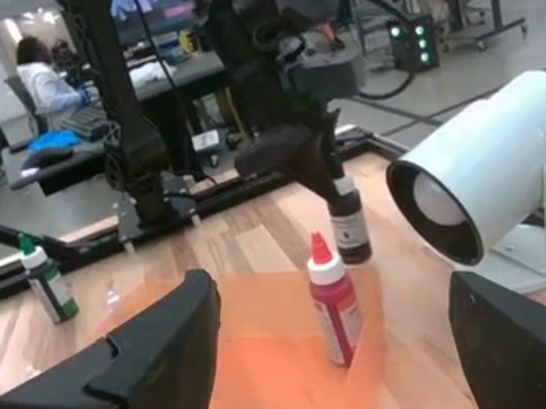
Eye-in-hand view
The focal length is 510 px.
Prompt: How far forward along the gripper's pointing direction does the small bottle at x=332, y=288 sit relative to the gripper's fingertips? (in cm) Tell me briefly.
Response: Approx. 24.9 cm.

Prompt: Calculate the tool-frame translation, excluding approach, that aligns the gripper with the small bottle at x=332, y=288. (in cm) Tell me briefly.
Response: Shift 2.5 cm to the right and 14.4 cm down.

